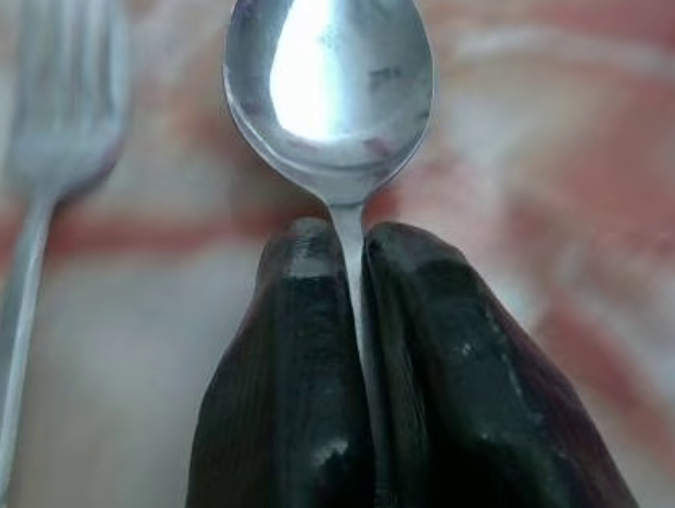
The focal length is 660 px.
Which is closer to the camera if you compare point [498, 337] and point [0, 96]?
Point [498, 337], it seems.
how far point [623, 332] from point [0, 96]
Somewhere around 0.134 metres.
Say the depth of the spoon @ [329, 61].
It's 0.125 metres away.
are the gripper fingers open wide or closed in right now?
They're closed in, with just a narrow gap between them.
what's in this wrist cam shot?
Two dark gripper fingers are at the handle of a shiny metal spoon, with a blurry fork to the left over a pale surface with reddish patches.
